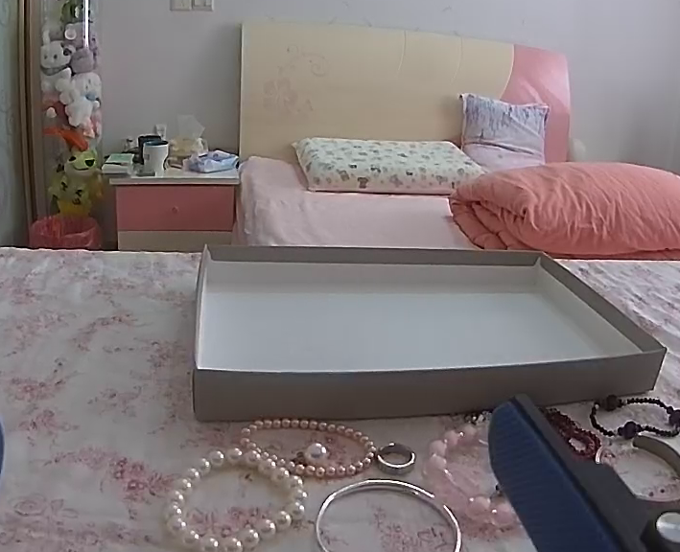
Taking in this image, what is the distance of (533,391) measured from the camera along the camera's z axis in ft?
1.179

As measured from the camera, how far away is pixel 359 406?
13.30 inches

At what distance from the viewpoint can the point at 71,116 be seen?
1980mm

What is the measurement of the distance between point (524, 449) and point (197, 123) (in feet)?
7.184

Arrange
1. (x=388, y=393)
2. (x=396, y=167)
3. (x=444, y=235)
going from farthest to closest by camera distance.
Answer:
(x=396, y=167) → (x=444, y=235) → (x=388, y=393)

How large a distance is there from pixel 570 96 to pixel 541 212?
148.0 centimetres

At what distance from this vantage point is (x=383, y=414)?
0.344 meters

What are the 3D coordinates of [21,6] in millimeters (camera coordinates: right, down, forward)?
(-1230, -1072, 1902)

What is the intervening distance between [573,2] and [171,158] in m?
1.991

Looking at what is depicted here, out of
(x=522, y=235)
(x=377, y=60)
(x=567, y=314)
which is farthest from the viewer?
(x=377, y=60)

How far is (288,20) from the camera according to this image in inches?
87.40

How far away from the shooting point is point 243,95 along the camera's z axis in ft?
7.287

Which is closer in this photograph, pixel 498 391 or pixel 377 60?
pixel 498 391

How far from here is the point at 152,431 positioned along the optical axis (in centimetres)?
31.2

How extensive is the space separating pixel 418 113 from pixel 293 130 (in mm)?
532

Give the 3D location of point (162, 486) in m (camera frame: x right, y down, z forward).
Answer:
(-0.085, 0.107, 0.272)

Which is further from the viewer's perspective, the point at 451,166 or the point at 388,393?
the point at 451,166

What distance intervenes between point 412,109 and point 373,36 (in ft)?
1.126

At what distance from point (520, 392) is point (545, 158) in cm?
236.0

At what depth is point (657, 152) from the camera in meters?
2.827

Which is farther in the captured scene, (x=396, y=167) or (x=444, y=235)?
(x=396, y=167)

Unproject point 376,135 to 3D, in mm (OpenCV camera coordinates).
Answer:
(158, -575, 2384)

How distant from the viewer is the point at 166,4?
2094 millimetres
